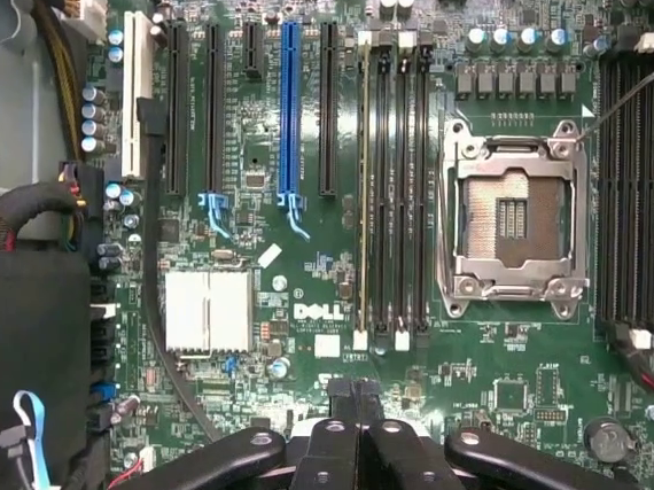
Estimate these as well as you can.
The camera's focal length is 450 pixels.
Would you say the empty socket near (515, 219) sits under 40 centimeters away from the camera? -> Yep.
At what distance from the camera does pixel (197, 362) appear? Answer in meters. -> 0.244
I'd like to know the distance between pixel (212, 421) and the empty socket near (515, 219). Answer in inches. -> 7.6
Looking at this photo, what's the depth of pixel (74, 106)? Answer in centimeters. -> 24.3
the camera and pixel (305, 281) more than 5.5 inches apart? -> Yep.
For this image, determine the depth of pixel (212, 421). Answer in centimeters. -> 24.3
